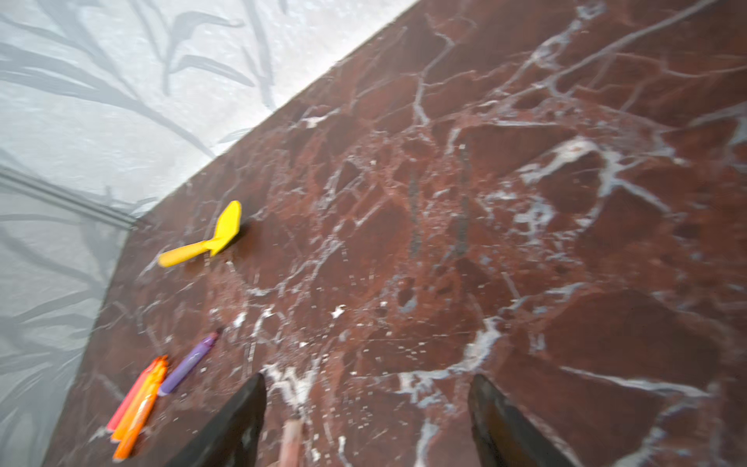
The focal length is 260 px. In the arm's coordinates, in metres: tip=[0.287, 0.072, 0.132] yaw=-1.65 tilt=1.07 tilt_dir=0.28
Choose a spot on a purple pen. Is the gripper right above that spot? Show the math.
Purple pen: at (200, 349)
Spot straight below the gripper: (456, 386)
Error right in the picture ≈ -0.318 m
Error up in the picture ≈ 0.043 m
Picture right, in the arm's axes = (cos(yaw), sin(yaw)) = (cos(-1.65), sin(-1.65)) = (-0.079, -0.997)
Picture up, in the arm's axes = (-sin(yaw), cos(yaw)) = (0.997, -0.079)
Move = error right · picture right + error up · picture up = -0.318 · (-0.079, -0.997) + 0.043 · (0.997, -0.079) = (0.068, 0.314) m
New position = tip + move = (0.287, 0.072) + (0.068, 0.314) = (0.355, 0.386) m
Distance to move = √(0.068² + 0.314²) = 0.321 m
Lined up (within 0.02 m)? 0.321 ≥ 0.02, so no
